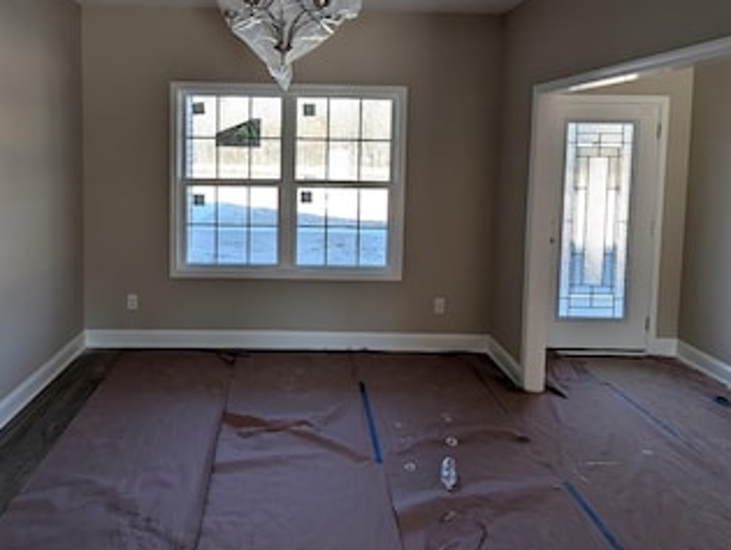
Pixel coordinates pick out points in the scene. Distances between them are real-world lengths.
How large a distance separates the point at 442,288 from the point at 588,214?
123 cm

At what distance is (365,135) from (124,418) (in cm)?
246

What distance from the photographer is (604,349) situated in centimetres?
450

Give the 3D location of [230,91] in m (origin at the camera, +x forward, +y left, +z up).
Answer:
(3.70, 1.02, 1.39)

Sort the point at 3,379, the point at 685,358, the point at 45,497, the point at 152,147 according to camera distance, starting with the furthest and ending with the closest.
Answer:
the point at 685,358
the point at 152,147
the point at 3,379
the point at 45,497

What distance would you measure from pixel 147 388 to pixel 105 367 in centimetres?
50

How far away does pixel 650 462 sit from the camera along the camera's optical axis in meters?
3.11

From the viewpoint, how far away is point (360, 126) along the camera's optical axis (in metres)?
3.92

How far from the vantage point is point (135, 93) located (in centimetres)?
360

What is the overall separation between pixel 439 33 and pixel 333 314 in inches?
89.1

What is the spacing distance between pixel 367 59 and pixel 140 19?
5.56 ft

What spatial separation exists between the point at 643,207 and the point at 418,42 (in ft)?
6.80

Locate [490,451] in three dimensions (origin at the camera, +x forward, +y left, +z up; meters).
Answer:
(3.10, -0.61, -0.85)

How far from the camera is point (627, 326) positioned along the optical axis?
4.46 m

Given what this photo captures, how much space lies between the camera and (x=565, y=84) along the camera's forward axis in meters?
3.06

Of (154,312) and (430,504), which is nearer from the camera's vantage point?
(430,504)

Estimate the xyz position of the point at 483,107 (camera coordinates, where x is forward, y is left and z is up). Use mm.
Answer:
(3979, -861, 1305)

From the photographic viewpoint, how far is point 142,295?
3.99 meters

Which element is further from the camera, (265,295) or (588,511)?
(265,295)

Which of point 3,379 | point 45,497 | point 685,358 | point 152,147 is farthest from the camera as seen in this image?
point 685,358

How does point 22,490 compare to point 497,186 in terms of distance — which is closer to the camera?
point 22,490

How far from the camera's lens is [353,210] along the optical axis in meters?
4.07

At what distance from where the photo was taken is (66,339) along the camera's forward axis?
370 cm
